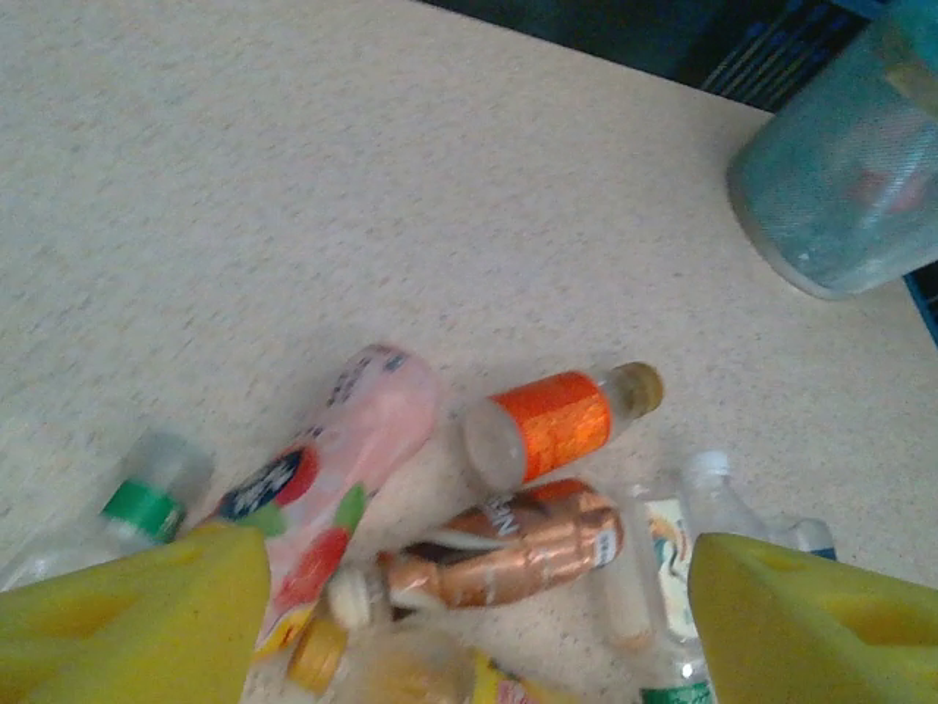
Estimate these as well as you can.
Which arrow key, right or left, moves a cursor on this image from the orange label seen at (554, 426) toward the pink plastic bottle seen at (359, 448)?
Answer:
left
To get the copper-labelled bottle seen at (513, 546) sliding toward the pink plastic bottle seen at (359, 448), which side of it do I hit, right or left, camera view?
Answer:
right
